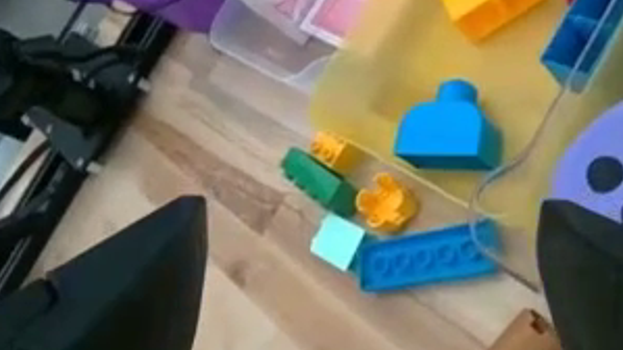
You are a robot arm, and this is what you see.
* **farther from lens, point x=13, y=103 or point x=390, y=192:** Point x=13, y=103
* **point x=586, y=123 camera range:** 14.3 inches
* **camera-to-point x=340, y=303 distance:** 19.3 inches
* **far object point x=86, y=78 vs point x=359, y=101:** Point x=86, y=78
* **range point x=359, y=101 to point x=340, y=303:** 5.8 inches
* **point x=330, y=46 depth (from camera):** 22.6 inches
